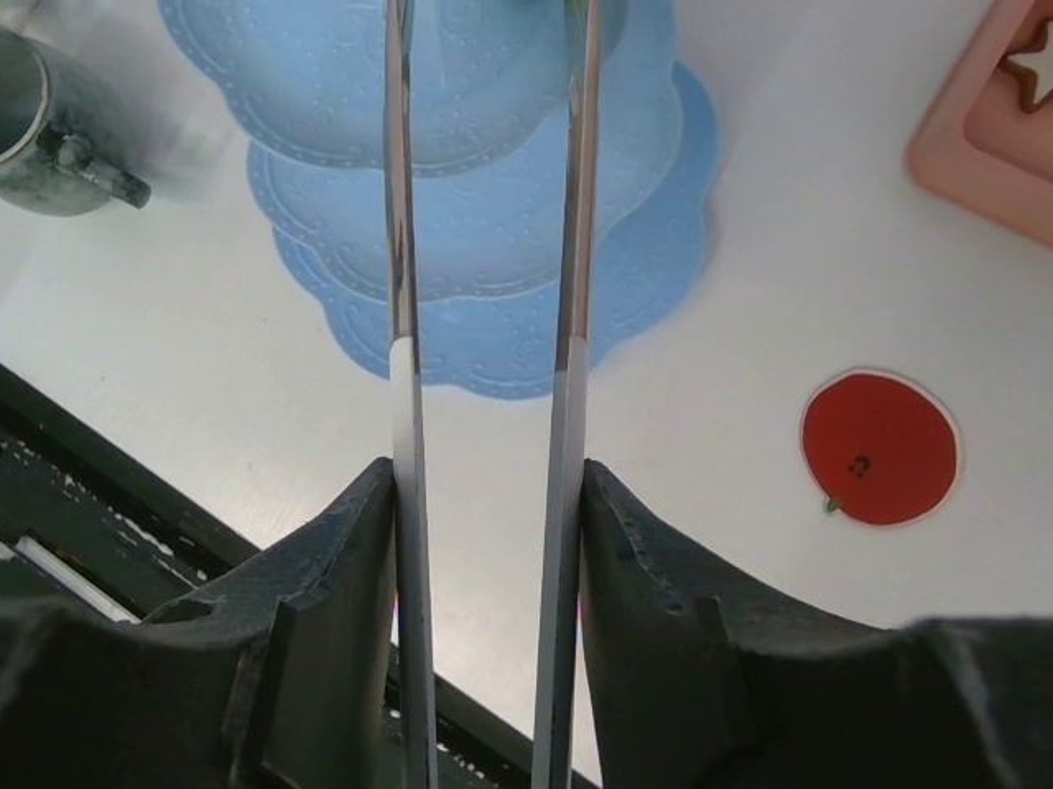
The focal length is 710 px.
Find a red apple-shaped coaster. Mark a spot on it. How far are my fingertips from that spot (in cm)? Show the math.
Where the fingertips would meet: pixel (490, 475), depth: about 14.9 cm
Red apple-shaped coaster: pixel (882, 451), depth: about 39.0 cm
Forward = object depth - fingertip depth = 39.0 - 14.9 = 24.1 cm
Right of the fingertips: about 21.4 cm
Down from the fingertips: about 1.4 cm
Straight-line distance = sqrt(forward^2 + right^2 + down^2) = sqrt(24.1^2 + 21.4^2 + 1.4^2) = 32.3 cm
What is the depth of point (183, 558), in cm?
44.6
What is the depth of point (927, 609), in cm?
38.2
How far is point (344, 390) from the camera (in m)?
0.437
